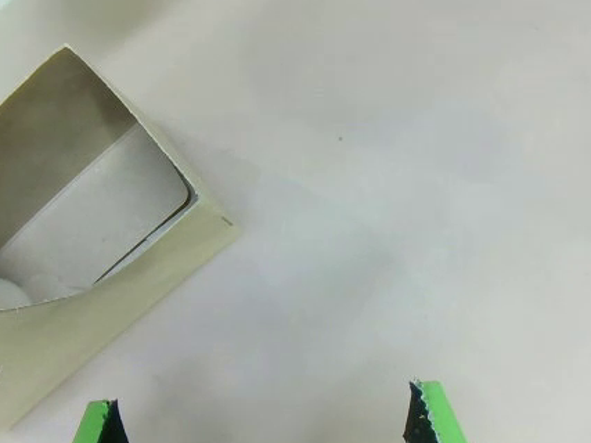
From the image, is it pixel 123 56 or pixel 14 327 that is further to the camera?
pixel 123 56

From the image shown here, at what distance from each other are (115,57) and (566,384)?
0.988 feet

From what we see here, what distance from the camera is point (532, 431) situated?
21.6cm

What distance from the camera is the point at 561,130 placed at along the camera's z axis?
0.242 metres

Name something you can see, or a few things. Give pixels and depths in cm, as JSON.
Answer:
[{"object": "carrier", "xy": [24, 266], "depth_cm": 24.8}]

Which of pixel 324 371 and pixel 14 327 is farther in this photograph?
pixel 324 371

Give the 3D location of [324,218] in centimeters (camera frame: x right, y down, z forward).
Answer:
(1.4, -0.2, 24.3)

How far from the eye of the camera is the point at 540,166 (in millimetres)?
240

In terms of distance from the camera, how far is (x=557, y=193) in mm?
237

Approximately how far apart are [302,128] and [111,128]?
96 mm

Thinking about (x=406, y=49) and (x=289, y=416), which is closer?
(x=289, y=416)

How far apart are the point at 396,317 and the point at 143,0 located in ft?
0.753

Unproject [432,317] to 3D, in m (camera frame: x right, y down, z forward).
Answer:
(0.066, 0.045, 0.230)

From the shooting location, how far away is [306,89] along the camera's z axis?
0.837 ft

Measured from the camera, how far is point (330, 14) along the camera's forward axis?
0.861 feet

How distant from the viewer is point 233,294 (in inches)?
9.40

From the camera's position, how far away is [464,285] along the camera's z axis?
0.761 ft

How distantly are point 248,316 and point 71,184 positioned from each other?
12.0 cm
